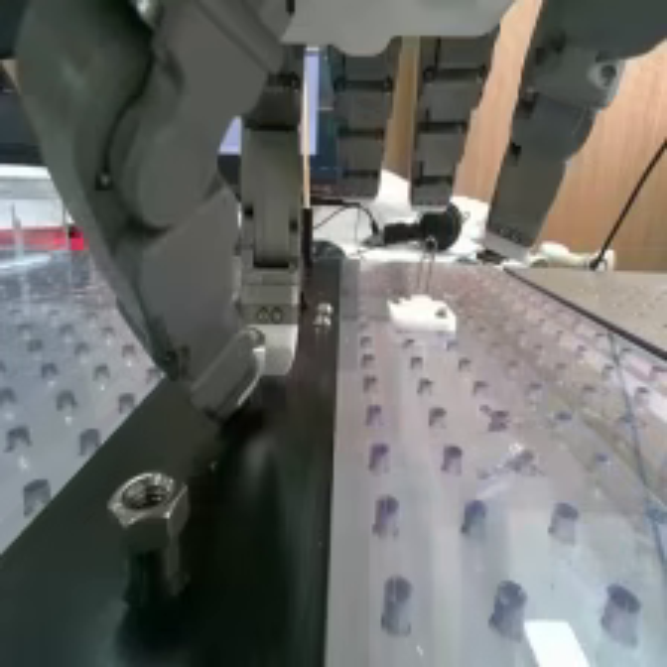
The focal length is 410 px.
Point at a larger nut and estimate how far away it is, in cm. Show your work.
Pixel: (150, 510)
Endpoints: (137, 477), (170, 543)
Apparent size = √((170 − 137)² + (543 − 477)²) = 74 px
Actual size ≈ 1.3 cm
Depth = focal length × actual size ÷ apparent size = 410 × 1.3 ÷ 74 = 7.2 cm
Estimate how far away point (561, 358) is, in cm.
21.4
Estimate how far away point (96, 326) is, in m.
0.236
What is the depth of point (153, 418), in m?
0.133
